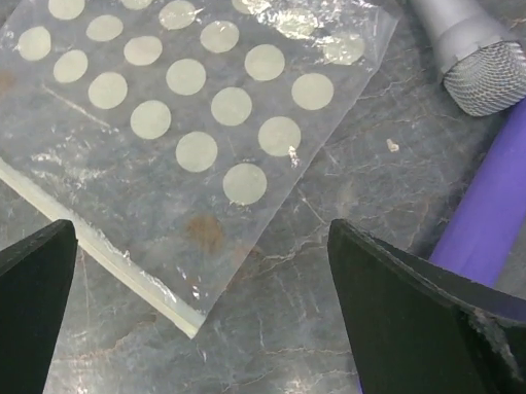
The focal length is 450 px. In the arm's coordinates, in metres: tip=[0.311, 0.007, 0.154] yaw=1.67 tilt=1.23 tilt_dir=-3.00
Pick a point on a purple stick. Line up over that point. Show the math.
Purple stick: at (472, 248)
Going straight down, the gripper lands at: (229, 279)
Gap right in the picture ≈ 0.137 m
Gap up in the picture ≈ 0.012 m
Picture right, in the arm's axes = (cos(yaw), sin(yaw)) = (cos(1.67), sin(1.67)) = (-0.099, 0.995)
Picture up, in the arm's axes = (-sin(yaw), cos(yaw)) = (-0.995, -0.099)
Move = gap right × picture right + gap up × picture up = 0.137 × (-0.099, 0.995) + 0.012 × (-0.995, -0.099) = (-0.026, 0.135) m
Target = tip + move = (0.311, 0.007) + (-0.026, 0.135) = (0.285, 0.142) m
Length of the move = √((-0.026)² + 0.135²) = 0.137 m
Lined up already (within 0.02 m)? 0.137 ≥ 0.02, so no
